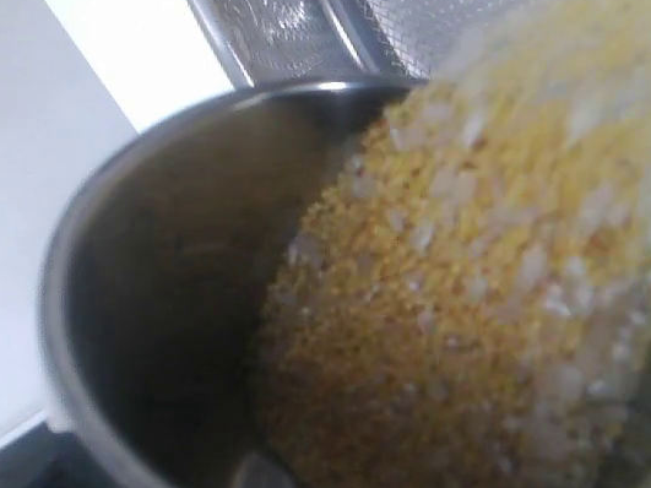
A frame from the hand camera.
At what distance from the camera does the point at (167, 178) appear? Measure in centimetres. 9.5 cm
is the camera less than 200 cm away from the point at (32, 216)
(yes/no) yes
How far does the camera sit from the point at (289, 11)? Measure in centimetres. 16.9 cm
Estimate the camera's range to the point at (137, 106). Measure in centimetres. 43.9 cm
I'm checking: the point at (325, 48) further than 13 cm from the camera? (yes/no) yes
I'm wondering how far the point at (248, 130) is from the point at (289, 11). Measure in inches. 3.2 in
